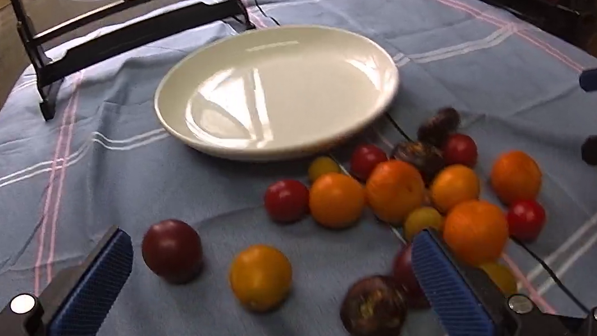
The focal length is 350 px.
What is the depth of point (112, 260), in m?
0.094
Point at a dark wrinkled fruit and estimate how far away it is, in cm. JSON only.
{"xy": [374, 307], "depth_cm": 15.8}
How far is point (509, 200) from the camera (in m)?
0.208
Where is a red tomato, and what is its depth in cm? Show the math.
Position in the image: (287, 196)
Edge pixels: (264, 201), (308, 201)
Span in the image = 308 − 264 = 44 px
Real span ≈ 3.1 cm
Distance = focal length × real span ÷ span in the image = 350 × 3.1 ÷ 44 = 24.7 cm
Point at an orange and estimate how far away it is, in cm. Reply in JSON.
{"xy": [396, 188], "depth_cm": 21.6}
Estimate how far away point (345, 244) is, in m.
0.222
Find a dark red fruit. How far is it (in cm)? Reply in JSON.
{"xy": [171, 244], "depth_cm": 20.4}
